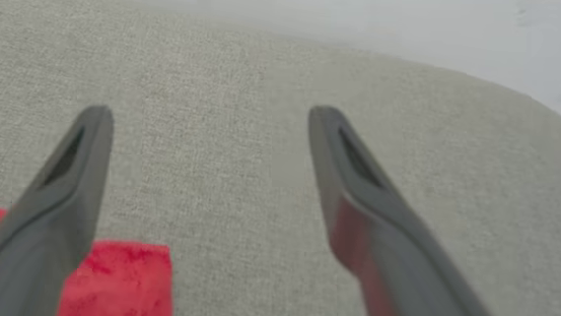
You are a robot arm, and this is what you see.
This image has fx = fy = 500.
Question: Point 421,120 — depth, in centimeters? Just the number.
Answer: 36.2

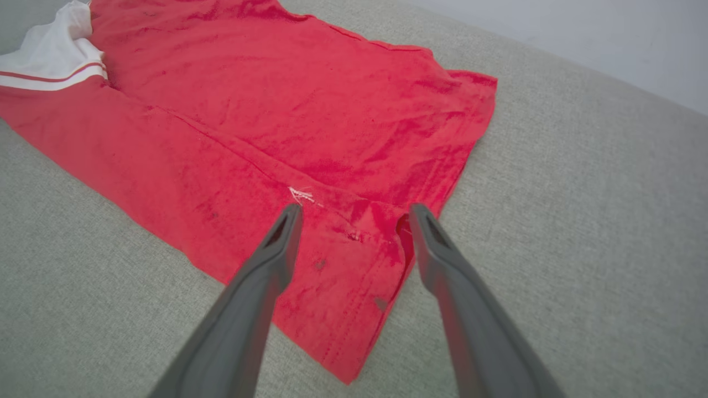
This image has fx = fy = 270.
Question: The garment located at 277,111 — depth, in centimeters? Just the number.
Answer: 21.5

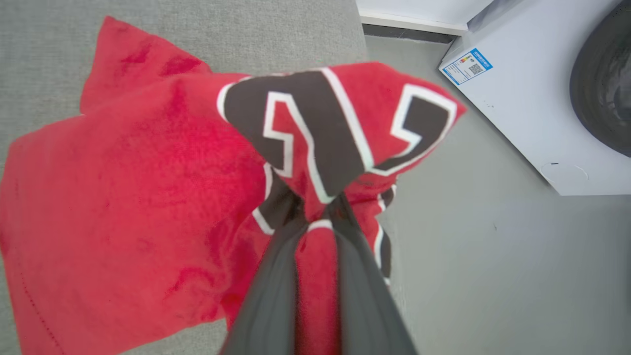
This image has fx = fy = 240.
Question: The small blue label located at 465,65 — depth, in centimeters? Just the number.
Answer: 71.7

